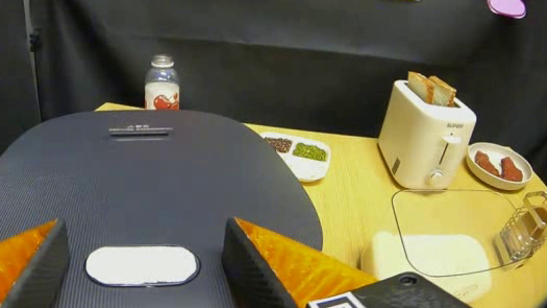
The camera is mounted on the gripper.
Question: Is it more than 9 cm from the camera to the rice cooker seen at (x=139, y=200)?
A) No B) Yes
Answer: B

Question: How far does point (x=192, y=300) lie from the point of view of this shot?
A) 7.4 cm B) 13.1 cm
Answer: B

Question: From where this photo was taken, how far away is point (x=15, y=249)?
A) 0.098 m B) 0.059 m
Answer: A

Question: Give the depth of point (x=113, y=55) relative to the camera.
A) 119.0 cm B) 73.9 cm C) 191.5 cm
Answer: B

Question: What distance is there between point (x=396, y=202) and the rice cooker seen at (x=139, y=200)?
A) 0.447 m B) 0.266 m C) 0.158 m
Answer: A

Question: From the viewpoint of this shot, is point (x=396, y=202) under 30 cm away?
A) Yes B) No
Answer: B

